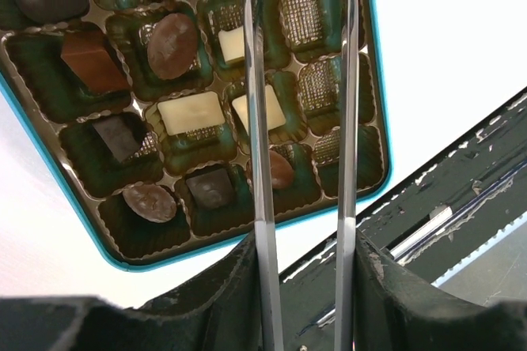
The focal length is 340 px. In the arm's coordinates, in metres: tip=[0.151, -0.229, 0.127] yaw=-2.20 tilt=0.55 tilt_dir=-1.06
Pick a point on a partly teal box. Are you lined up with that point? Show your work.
Partly teal box: at (17, 43)
Where the gripper would land: (273, 169)
Gap right in the picture ≈ -0.118 m
Gap up in the picture ≈ 0.077 m
Picture right, in the arm's axes = (cos(yaw), sin(yaw)) = (cos(-2.20), sin(-2.20)) = (-0.589, -0.808)
Picture up, in the arm's axes = (-sin(yaw), cos(yaw)) = (0.808, -0.589)
Move = gap right × picture right + gap up × picture up = -0.118 × (-0.589, -0.808) + 0.077 × (0.808, -0.589) = (0.132, 0.050) m
Target = tip + move = (0.151, -0.229) + (0.132, 0.050) = (0.283, -0.179) m
Length of the move = √(0.132² + 0.050²) = 0.141 m
Lined up (within 0.02 m)? 0.141 ≥ 0.02, so no
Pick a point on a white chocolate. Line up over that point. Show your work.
White chocolate: at (190, 112)
Where the gripper would land: (273, 169)
Gap right in the picture ≈ -0.049 m
Gap up in the picture ≈ 0.040 m
Picture right, in the arm's axes = (cos(yaw), sin(yaw)) = (cos(-2.20), sin(-2.20)) = (-0.589, -0.808)
Picture up, in the arm's axes = (-sin(yaw), cos(yaw)) = (0.808, -0.589)
Move = gap right × picture right + gap up × picture up = -0.049 × (-0.589, -0.808) + 0.040 × (0.808, -0.589) = (0.061, 0.016) m
Target = tip + move = (0.151, -0.229) + (0.061, 0.016) = (0.212, -0.213) m
Length of the move = √(0.061² + 0.016²) = 0.063 m
Lined up before the move (within 0.02 m)? 0.063 ≥ 0.02, so no
